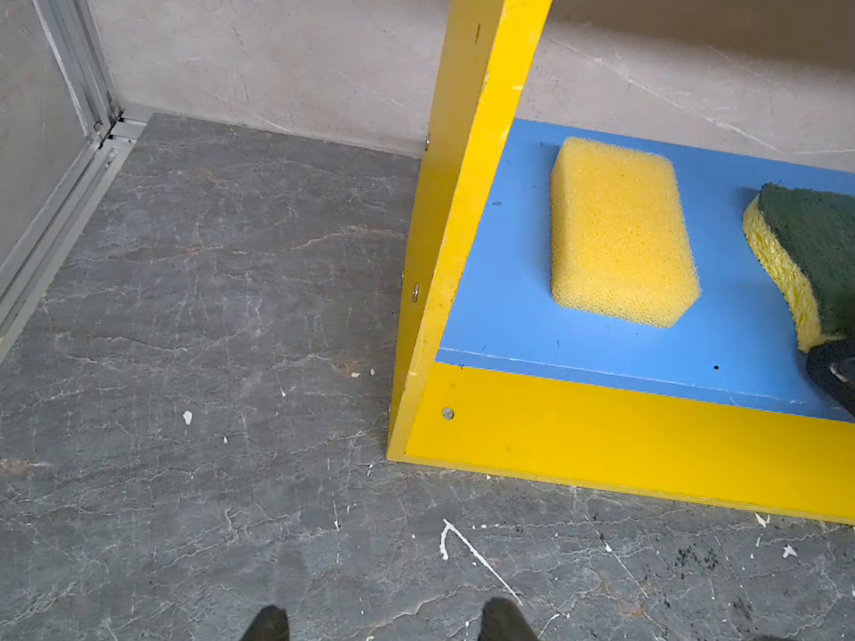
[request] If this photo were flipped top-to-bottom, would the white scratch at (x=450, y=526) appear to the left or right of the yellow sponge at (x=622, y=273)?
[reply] left
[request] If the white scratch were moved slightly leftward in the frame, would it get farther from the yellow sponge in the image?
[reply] yes
